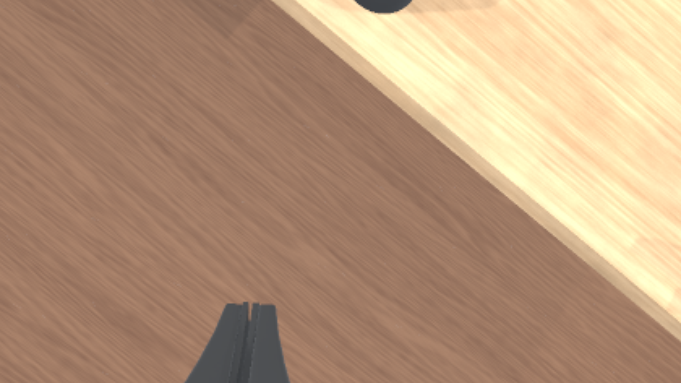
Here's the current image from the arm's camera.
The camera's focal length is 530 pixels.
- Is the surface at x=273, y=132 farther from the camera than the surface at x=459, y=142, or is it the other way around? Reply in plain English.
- Probably the surface at x=273, y=132.
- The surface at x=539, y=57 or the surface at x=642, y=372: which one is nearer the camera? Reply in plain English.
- Going with the surface at x=539, y=57.
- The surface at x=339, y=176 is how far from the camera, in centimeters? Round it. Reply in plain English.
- Roughly 99 cm.
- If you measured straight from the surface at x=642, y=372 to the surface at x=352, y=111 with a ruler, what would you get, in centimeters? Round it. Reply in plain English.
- It comes to 77 cm.
